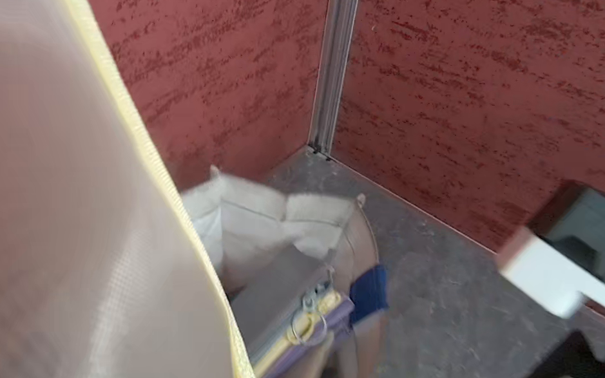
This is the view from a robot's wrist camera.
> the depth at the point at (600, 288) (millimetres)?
roughly 188 mm
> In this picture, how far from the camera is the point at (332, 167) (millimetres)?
roughly 788 mm
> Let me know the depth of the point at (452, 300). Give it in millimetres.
roughly 621 mm
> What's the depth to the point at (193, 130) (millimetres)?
roughly 573 mm
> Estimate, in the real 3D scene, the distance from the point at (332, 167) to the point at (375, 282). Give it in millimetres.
roughly 457 mm
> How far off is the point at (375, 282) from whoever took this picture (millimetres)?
roughly 341 mm
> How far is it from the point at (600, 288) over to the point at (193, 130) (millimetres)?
roughly 478 mm
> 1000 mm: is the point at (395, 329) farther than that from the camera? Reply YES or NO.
NO
